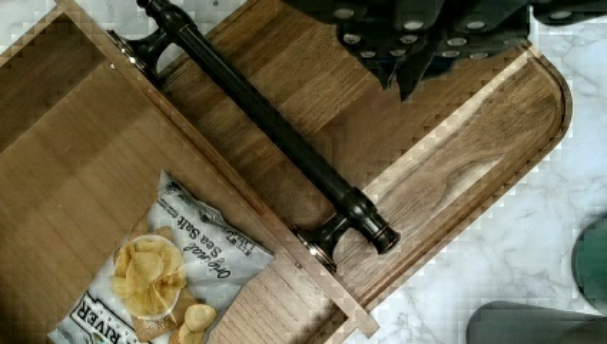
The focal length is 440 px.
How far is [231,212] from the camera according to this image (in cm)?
41.0

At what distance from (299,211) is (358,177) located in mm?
66

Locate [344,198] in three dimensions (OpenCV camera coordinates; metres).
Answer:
(0.028, 0.025, 0.358)

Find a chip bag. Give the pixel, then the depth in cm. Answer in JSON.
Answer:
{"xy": [165, 280], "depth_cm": 35.6}

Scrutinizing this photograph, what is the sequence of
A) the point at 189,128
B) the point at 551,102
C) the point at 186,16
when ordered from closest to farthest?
the point at 189,128 → the point at 186,16 → the point at 551,102

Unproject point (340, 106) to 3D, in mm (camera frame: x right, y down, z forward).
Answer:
(30, -61, 442)

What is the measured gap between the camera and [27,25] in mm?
469

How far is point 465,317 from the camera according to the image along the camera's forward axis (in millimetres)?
413

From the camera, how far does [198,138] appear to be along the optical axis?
35.4 centimetres

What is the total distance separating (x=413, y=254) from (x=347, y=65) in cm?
19.7

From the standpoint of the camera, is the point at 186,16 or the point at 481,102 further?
the point at 481,102

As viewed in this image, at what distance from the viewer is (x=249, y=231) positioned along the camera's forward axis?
41.1 centimetres

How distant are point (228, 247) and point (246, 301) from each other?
0.068m

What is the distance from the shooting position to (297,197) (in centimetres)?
42.8

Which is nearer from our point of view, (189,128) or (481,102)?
(189,128)

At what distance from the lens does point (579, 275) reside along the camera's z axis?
410 mm

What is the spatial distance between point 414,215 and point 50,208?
0.344 metres

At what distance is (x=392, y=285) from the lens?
41.1cm
